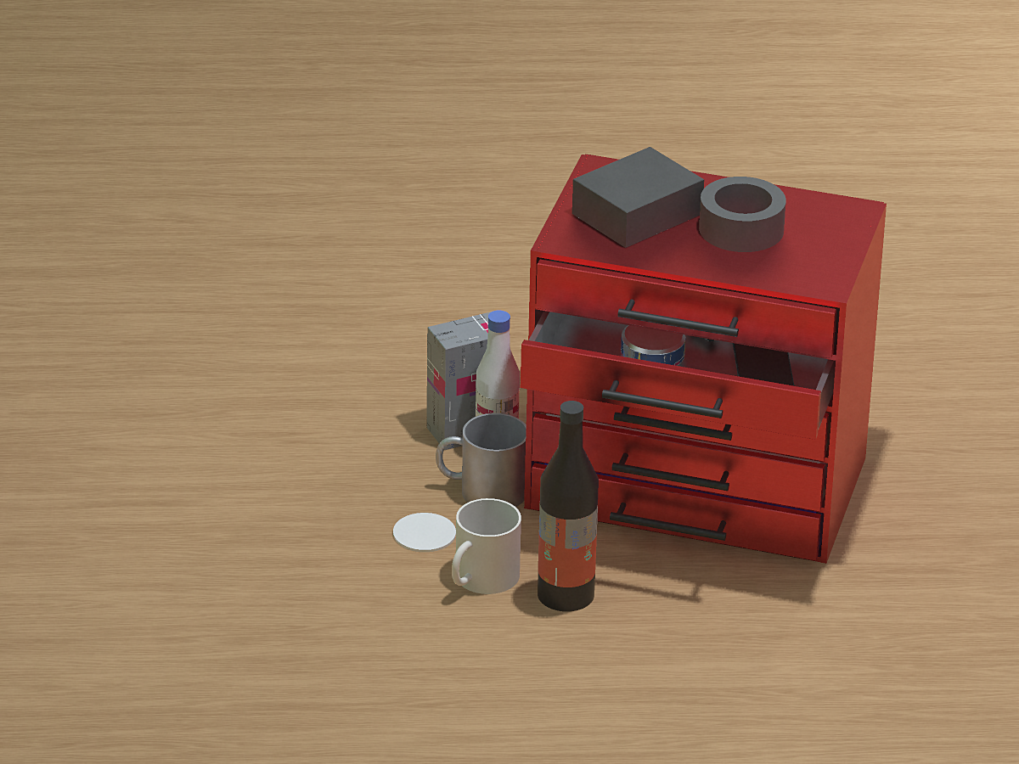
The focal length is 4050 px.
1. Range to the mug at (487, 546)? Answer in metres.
5.3 meters.
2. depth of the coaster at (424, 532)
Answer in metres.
5.5 meters.
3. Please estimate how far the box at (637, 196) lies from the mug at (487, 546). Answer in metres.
0.5 meters.
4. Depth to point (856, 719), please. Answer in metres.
5.2 meters.
